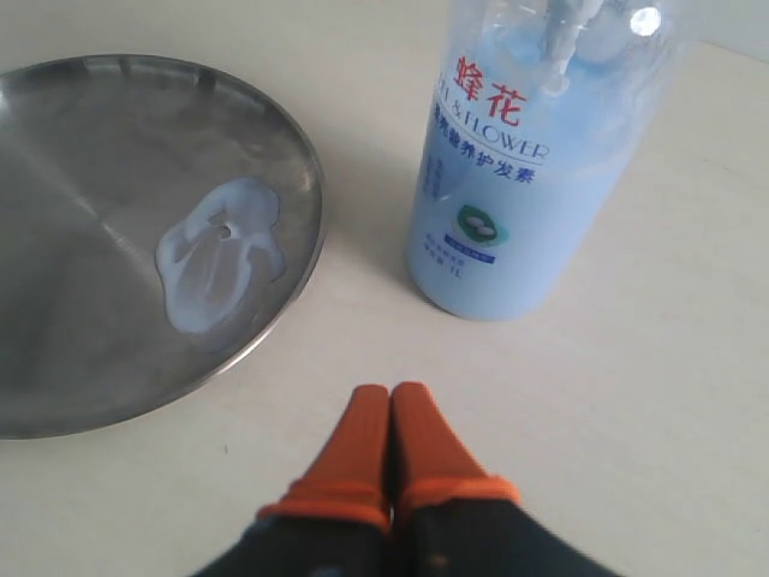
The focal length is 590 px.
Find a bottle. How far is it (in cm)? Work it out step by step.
Pixel: (529, 182)
Opposite edges: (427, 128), (622, 169)
Apparent span = √((622 − 427)² + (169 − 128)²) = 199 px
Actual span ≈ 8.3 cm
Distance = focal length × actual span / apparent span = 590 × 8.3 / 199 = 24.6 cm
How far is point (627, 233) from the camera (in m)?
0.373
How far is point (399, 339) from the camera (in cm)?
32.0
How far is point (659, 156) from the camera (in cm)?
41.5
